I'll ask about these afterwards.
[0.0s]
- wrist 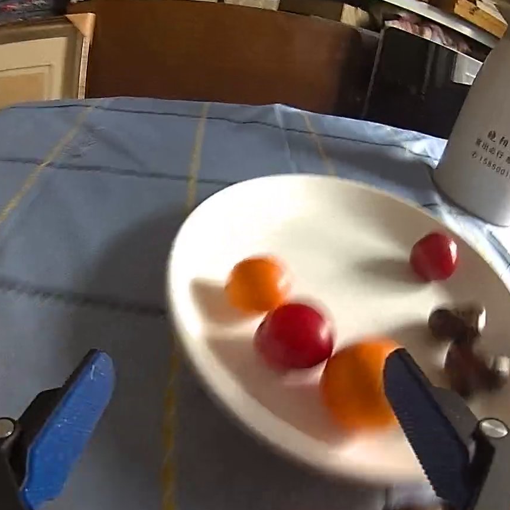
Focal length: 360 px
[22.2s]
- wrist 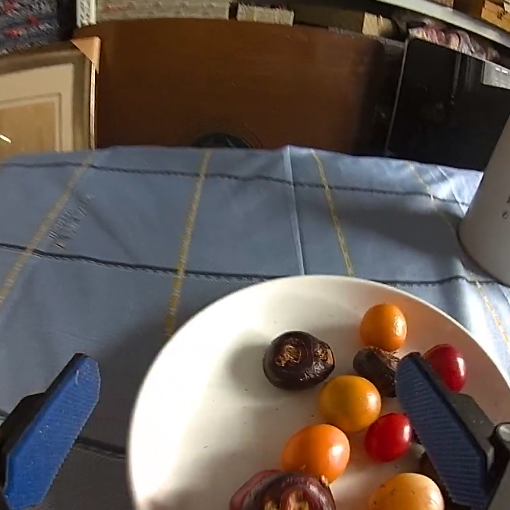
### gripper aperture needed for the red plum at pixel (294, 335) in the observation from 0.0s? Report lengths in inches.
About 1.5 inches

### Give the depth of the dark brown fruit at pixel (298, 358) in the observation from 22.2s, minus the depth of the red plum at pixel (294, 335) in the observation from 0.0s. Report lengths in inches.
2.3 inches

